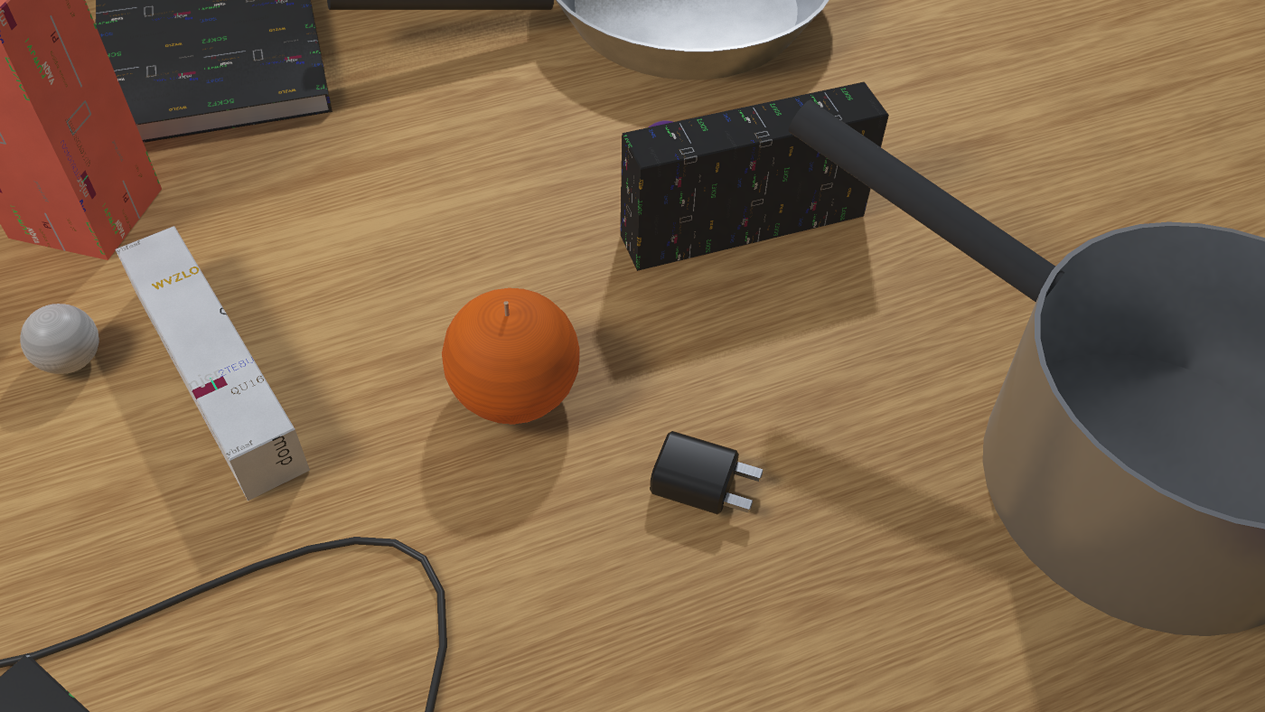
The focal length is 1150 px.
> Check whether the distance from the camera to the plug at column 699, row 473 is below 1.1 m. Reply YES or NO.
YES
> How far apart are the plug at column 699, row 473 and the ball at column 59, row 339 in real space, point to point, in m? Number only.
0.386
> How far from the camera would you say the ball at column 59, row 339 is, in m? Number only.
0.677
